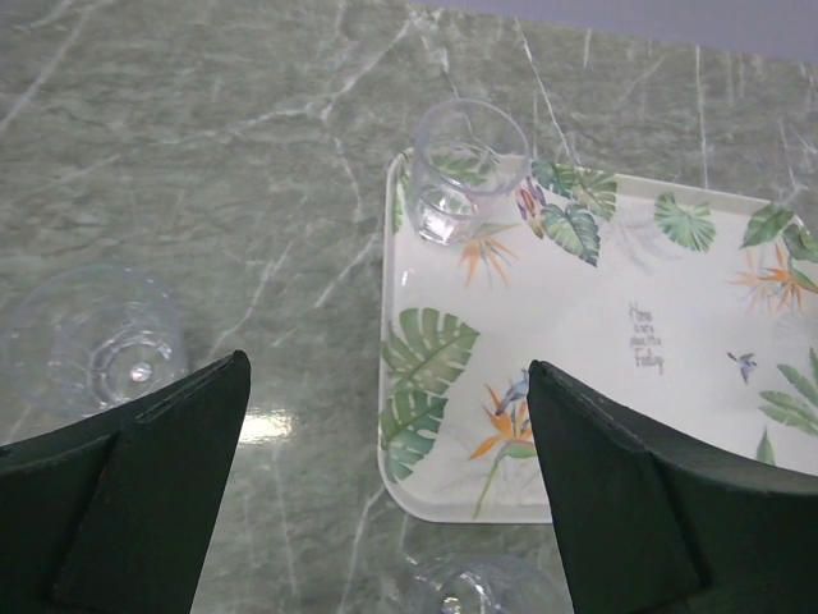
distance from fingertips to the tray located at [671, 294] (cm)	39.6
